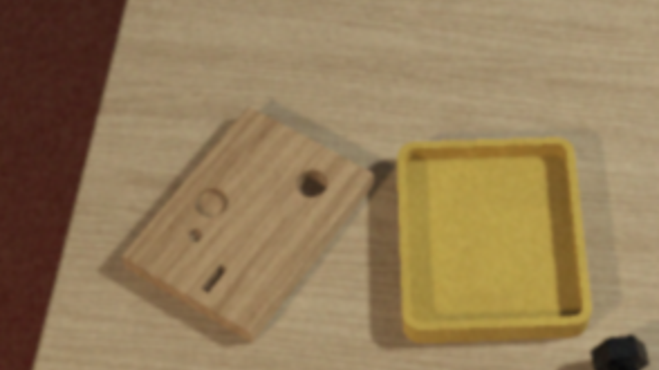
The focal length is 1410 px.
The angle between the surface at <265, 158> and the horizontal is 0 deg.
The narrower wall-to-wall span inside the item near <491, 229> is 3.5 inches.
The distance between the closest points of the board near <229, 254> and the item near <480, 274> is 0.5 inches.
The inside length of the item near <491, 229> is 4.2 inches.
